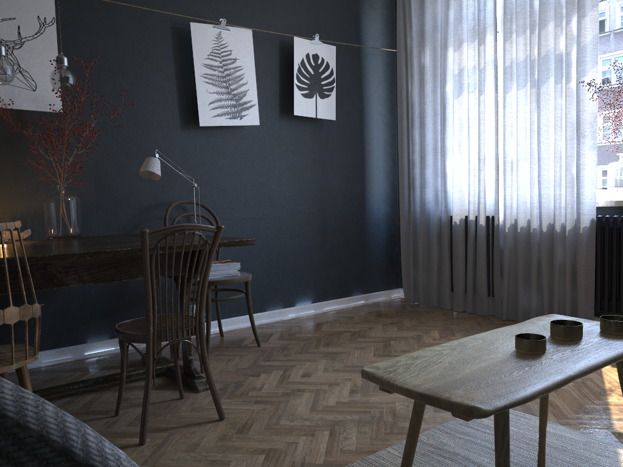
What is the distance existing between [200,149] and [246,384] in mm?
1709

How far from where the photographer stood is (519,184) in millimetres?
3658

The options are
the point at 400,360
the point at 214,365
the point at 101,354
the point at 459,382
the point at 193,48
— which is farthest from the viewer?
the point at 193,48

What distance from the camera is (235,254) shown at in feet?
12.6

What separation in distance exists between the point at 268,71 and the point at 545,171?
2047 mm

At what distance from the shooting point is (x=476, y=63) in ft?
12.9

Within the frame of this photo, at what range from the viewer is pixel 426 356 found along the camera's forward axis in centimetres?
115

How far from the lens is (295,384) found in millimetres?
2622

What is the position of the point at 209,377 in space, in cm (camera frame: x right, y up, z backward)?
(-41, -55, -219)

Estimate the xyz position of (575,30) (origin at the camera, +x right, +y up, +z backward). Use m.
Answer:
(1.63, 1.31, -3.34)

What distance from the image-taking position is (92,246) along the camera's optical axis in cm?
227

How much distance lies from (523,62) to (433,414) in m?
2.51

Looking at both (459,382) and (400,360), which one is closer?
(459,382)

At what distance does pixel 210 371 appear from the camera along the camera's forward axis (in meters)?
2.19

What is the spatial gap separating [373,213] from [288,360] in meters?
1.99

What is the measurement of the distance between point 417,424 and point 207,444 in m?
1.12

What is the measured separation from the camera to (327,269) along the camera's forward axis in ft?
14.3

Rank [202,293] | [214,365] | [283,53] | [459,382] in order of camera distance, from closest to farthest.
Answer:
[459,382] → [202,293] → [214,365] → [283,53]

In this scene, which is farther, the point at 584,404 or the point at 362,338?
the point at 362,338

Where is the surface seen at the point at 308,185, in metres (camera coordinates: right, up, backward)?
(-0.03, 0.44, -4.21)

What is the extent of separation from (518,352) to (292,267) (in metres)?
3.04

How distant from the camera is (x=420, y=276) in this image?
175 inches

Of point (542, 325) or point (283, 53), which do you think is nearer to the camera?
point (542, 325)
